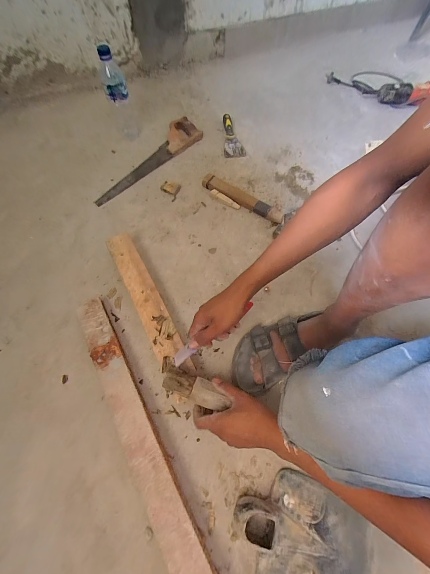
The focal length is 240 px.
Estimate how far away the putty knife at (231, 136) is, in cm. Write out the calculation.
Opposite edges: (229, 114), (230, 158)
Real size parallel to the image plane ~ 15.3 cm
Apparent size = sqrt((230 - 229)**2 + (158 - 114)**2) = 44 px
Depth = focal length * real size / apparent size = 240 * 15.3 / 44 = 83.5 cm
